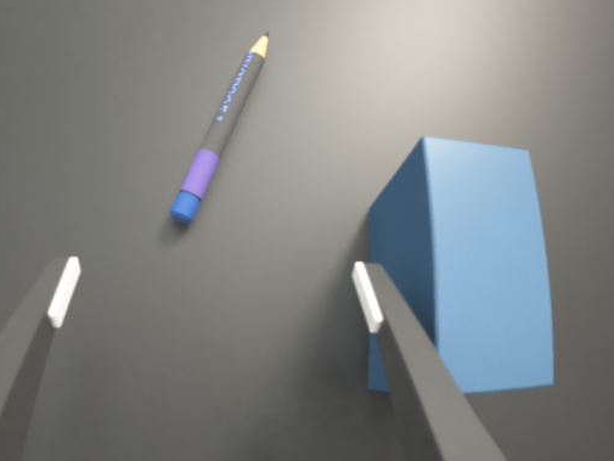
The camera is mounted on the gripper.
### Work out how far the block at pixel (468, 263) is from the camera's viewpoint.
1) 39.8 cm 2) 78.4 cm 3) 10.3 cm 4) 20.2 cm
3

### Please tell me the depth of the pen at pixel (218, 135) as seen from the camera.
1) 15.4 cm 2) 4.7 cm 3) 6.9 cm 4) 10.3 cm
1

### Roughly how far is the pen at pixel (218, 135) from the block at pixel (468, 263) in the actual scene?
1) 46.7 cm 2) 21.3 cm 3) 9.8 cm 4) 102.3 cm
3

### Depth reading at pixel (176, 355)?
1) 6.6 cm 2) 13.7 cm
2

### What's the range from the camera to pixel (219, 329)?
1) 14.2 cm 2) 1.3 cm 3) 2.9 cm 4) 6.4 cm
1

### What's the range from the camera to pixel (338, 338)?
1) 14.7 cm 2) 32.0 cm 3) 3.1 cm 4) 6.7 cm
1

